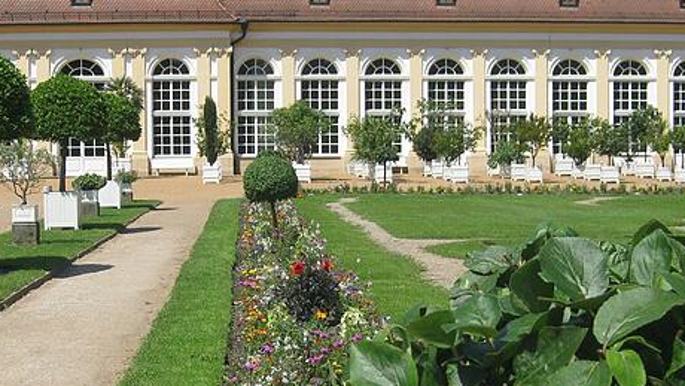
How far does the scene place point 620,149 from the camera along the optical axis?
145ft

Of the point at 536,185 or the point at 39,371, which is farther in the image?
the point at 536,185

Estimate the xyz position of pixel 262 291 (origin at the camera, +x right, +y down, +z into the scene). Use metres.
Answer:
(-0.83, 1.02, 11.92)

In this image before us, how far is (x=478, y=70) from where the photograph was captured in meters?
47.1

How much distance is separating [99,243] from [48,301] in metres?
6.66

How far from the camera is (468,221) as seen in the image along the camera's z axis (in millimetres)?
23509

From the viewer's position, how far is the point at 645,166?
4328 centimetres

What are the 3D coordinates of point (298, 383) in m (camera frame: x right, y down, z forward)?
(-0.27, 1.16, 7.02)

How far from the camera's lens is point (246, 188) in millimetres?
18300

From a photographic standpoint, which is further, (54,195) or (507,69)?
(507,69)

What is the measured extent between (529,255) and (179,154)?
4410cm

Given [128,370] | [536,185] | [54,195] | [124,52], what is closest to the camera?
[128,370]

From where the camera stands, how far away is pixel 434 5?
46.2 metres

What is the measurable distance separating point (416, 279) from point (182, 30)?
1278 inches

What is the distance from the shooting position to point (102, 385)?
8.52m

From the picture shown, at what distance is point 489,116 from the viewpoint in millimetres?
47232

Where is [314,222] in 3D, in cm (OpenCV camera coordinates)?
(-52, 56, 2156)

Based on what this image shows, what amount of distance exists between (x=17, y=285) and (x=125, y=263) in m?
3.14

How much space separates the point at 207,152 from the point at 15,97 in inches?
1068

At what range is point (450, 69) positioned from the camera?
47.3 m

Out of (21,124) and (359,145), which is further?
(359,145)

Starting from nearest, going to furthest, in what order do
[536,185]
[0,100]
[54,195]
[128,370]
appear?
1. [128,370]
2. [0,100]
3. [54,195]
4. [536,185]

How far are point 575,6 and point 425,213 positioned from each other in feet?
79.2
